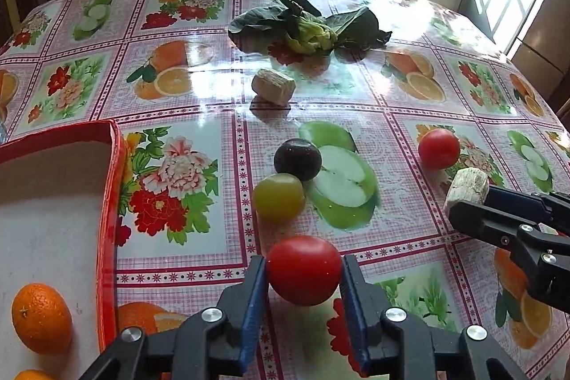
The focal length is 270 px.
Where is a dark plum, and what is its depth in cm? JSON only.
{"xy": [297, 161], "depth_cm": 15.3}
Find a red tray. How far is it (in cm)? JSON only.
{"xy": [109, 212], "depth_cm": 10.8}
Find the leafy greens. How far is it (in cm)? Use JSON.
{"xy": [311, 27], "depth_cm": 22.2}
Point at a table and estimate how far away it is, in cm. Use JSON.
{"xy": [405, 34], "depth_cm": 30.2}
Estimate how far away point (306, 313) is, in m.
0.125
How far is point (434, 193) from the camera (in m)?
0.182
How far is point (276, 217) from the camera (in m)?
0.140
